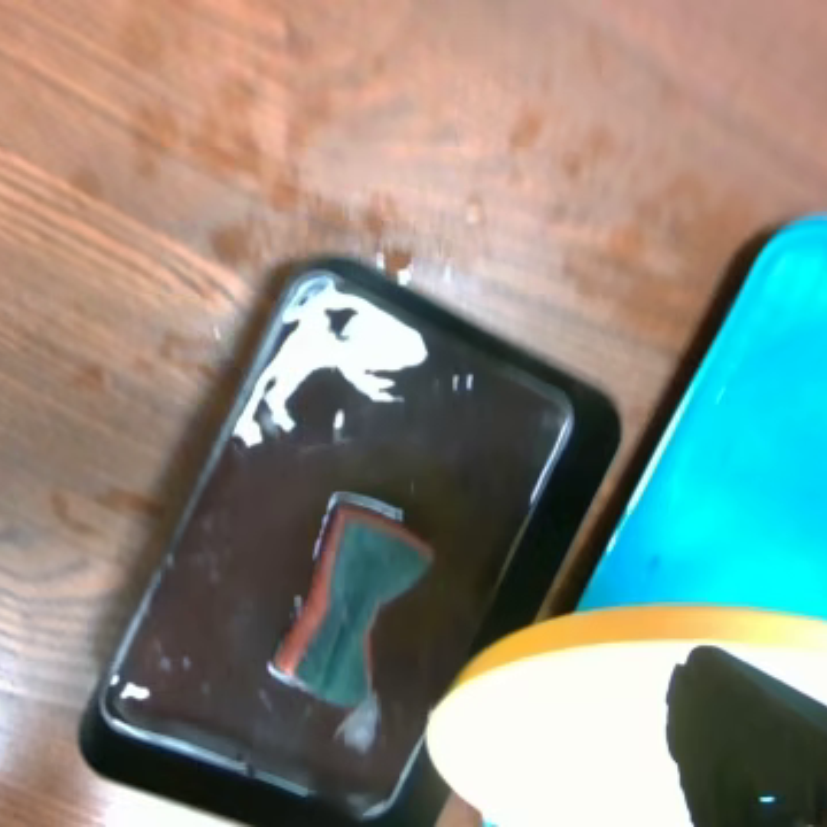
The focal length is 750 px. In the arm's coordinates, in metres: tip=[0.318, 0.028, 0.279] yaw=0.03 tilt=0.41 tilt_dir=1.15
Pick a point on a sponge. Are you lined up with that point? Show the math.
Sponge: pixel (354, 603)
Going straight down, the gripper lands at: (202, 432)
Offset right in the image ≈ 0.079 m
Offset up in the image ≈ -0.091 m
Image right, in the arm's axes = (cos(yaw), sin(yaw)) = (cos(0.03), sin(0.03)) = (1.000, 0.030)
Image up, in the arm's axes = (-sin(yaw), cos(yaw)) = (-0.030, 1.000)
Move = offset right · image right + offset up · image up = 0.079 · (1.000, 0.030) + (-0.091) · (-0.030, 1.000) = (0.082, -0.089) m
New position = tip + move = (0.318, 0.028) + (0.082, -0.089) = (0.400, -0.061) m
Distance to move = √(0.082² + (-0.089)²) = 0.121 m
Lined up (within 0.02 m)? 0.121 ≥ 0.02, so no
